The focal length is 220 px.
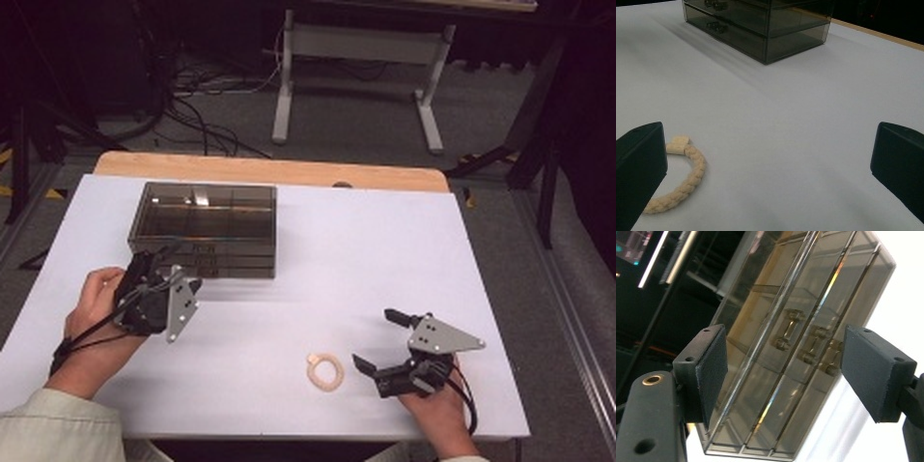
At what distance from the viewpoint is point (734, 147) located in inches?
6.79

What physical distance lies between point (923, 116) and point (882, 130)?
0.567ft

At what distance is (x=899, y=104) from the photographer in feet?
0.79

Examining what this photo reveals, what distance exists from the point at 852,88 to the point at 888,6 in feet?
6.15

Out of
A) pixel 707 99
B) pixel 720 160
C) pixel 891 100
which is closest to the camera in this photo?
pixel 720 160

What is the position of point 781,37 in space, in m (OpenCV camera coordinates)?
(0.015, -0.101, 0.282)

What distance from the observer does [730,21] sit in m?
0.31

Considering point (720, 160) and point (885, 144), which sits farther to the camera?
point (720, 160)

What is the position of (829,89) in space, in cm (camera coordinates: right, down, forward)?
(6.6, -2.9, 25.3)

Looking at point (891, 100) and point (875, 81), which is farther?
point (875, 81)

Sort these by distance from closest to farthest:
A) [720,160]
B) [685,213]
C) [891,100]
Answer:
[685,213] → [720,160] → [891,100]

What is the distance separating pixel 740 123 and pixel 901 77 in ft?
0.72

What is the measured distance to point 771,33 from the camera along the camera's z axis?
266mm

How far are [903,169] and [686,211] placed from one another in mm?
116

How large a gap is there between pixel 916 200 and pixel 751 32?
25.7 centimetres

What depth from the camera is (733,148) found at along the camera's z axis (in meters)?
0.17

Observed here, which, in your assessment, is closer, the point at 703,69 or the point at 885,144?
the point at 885,144

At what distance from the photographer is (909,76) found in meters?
0.30

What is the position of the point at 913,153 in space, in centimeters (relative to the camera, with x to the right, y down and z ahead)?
(4.9, 1.3, 7.9)

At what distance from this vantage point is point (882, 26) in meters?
1.82

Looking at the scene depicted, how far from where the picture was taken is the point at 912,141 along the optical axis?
0.08 meters

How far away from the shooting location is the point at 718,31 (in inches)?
13.30

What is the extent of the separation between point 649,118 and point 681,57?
0.13m
